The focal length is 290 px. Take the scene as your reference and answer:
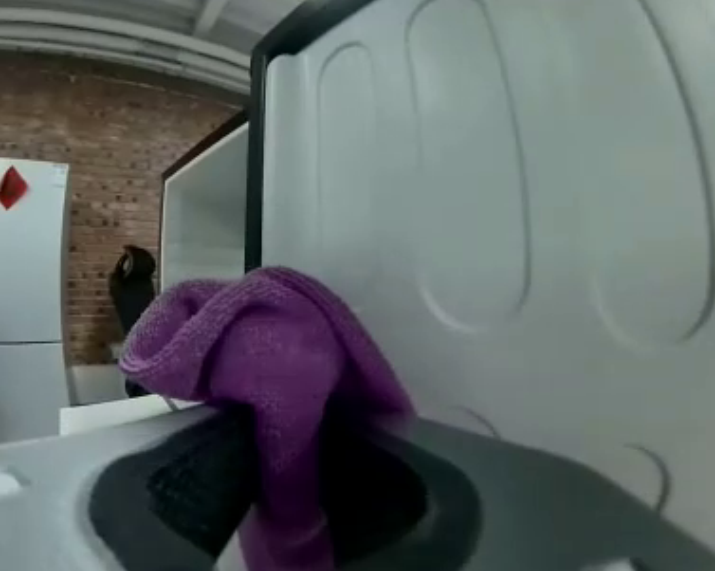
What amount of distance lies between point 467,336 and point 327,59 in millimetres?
160

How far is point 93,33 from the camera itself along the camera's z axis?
0.81 metres

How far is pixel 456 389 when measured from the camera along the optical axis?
0.360 feet

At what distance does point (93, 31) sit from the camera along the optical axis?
0.80 m

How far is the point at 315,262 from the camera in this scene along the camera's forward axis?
150 millimetres

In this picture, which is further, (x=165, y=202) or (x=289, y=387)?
(x=165, y=202)

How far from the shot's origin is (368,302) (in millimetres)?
133

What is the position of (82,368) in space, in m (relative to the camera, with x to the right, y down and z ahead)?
(-1.628, 0.565, 1.210)

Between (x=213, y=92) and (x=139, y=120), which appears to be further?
(x=213, y=92)

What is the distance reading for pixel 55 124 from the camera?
0.95 m

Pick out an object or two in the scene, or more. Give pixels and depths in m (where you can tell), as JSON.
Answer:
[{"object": "purple cloth", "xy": [266, 353], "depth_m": 0.084}, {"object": "white door liner", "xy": [585, 164]}]

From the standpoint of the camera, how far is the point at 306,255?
0.15 meters

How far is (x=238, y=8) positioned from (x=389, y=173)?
2226 millimetres

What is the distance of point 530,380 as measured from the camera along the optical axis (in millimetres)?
94

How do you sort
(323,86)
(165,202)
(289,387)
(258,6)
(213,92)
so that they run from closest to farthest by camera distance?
(289,387) < (323,86) < (165,202) < (258,6) < (213,92)

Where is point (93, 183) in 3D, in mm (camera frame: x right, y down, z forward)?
(-1568, -617, 1190)

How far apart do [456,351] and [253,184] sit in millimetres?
143

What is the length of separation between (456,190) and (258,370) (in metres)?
0.10
